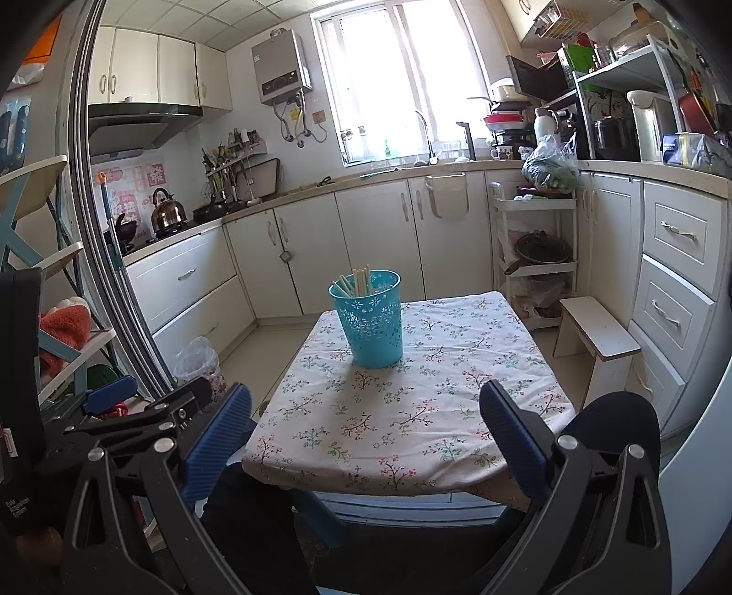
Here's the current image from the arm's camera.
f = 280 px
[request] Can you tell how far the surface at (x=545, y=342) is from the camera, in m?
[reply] Roughly 1.08 meters from the viewpoint.
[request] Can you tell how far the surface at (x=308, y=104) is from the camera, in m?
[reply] Roughly 1.59 meters from the viewpoint.
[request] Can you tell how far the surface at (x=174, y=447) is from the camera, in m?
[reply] Roughly 0.06 meters from the viewpoint.
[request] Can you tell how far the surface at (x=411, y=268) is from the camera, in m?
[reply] Roughly 1.45 meters from the viewpoint.
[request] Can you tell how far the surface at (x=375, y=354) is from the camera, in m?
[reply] Roughly 0.52 meters from the viewpoint.
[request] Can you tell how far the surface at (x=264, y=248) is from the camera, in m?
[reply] Roughly 1.56 meters from the viewpoint.
